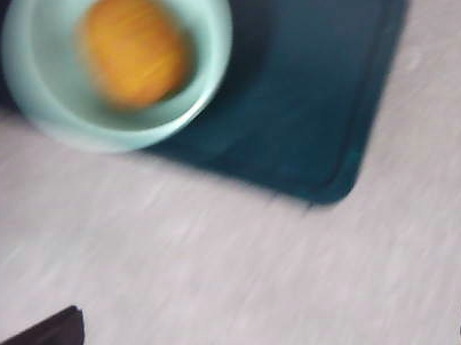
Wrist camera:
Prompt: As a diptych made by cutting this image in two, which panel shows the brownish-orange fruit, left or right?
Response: left

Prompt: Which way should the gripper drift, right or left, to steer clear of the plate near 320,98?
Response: left

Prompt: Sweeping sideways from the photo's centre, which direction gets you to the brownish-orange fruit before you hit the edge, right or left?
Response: left

